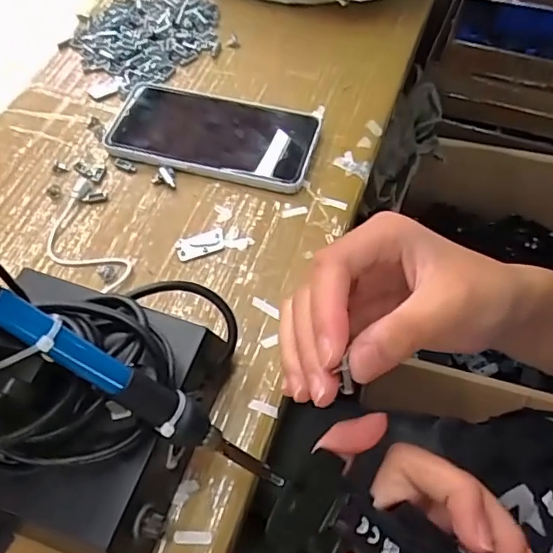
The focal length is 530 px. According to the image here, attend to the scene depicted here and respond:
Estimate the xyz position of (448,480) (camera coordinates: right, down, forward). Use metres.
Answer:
(0.063, 0.075, 0.197)

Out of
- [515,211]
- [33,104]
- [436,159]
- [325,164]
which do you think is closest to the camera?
[325,164]

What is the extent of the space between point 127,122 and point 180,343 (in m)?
0.224

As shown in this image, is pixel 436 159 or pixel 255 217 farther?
pixel 436 159

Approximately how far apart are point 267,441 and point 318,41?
368 mm

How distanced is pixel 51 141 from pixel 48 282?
0.182m

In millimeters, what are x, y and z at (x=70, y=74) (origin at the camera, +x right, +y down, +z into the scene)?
(-188, -184, 488)

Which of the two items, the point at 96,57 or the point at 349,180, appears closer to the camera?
the point at 349,180

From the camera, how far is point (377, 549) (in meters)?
0.179

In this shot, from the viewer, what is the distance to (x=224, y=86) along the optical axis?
47.4 cm

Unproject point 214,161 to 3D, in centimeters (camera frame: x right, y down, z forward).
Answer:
(-4.8, -9.0, 41.7)

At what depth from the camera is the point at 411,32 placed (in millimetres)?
512

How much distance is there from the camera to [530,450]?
1.423ft

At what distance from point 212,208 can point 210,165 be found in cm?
3.7

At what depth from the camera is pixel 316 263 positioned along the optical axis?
207mm

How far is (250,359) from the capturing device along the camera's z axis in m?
0.350

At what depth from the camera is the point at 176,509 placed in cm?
30.4

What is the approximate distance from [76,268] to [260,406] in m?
0.167

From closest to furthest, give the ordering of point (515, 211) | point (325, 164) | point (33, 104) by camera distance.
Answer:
point (325, 164), point (33, 104), point (515, 211)

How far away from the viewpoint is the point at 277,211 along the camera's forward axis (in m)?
0.405

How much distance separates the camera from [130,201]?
0.414 metres

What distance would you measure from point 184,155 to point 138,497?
254 millimetres

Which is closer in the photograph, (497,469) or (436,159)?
(497,469)
